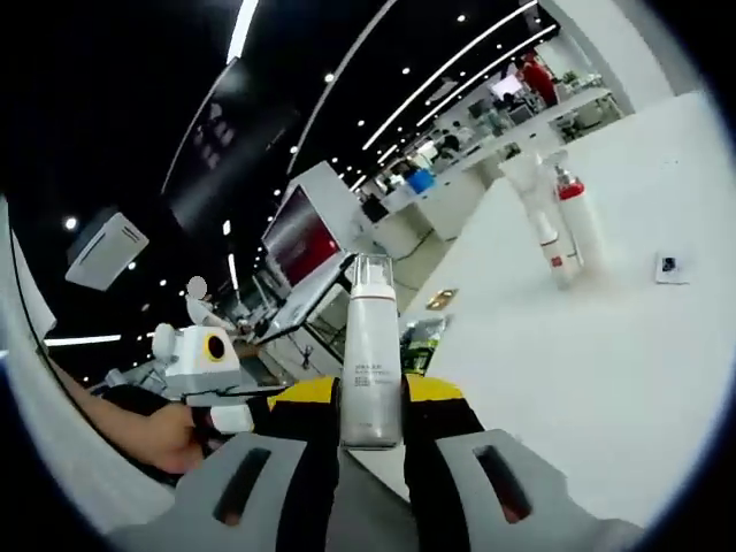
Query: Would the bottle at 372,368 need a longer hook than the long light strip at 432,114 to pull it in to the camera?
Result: No
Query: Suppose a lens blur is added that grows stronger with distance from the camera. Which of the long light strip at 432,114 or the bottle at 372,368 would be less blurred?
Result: The bottle
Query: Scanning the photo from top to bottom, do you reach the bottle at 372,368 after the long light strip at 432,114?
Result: Yes
